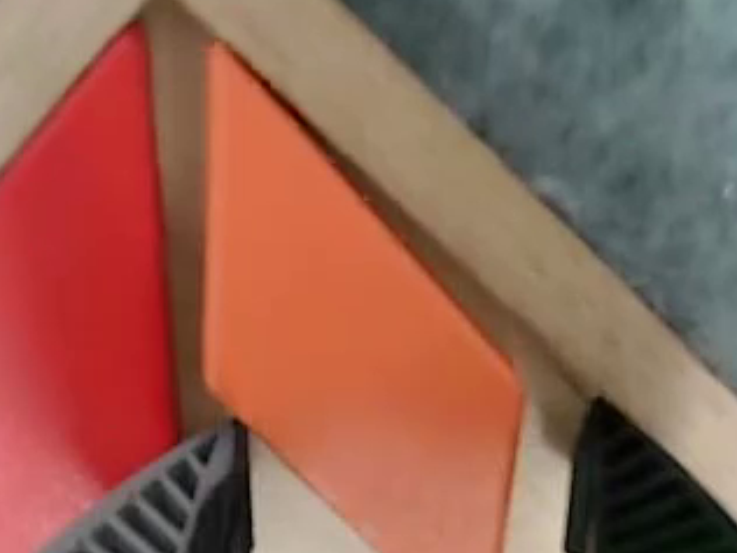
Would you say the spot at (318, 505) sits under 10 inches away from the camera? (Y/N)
Y.
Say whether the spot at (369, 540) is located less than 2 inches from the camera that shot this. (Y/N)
N.
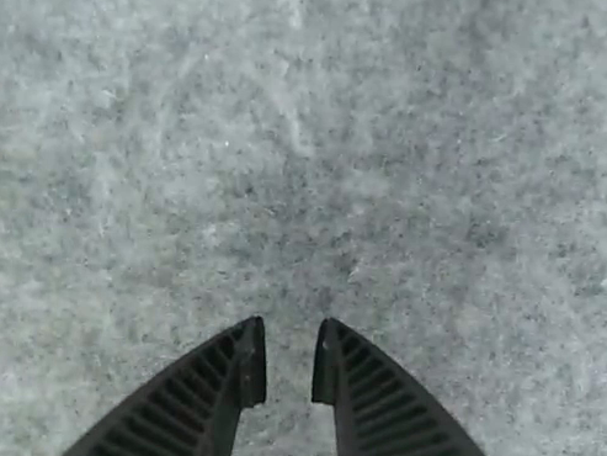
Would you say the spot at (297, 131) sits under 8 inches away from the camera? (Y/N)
Y.
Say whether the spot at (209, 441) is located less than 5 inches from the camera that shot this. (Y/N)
Y.
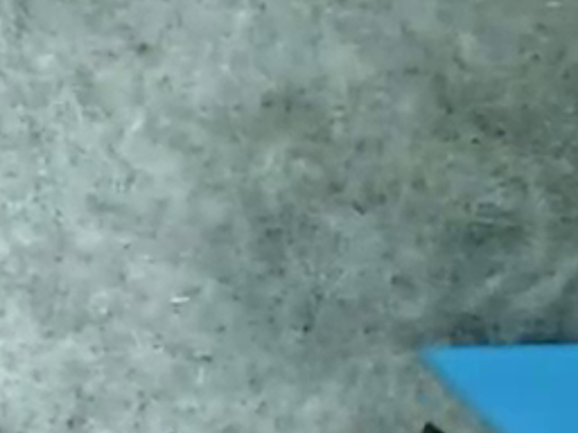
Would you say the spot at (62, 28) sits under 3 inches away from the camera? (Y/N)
N.
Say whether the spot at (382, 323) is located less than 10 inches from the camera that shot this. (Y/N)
Y.
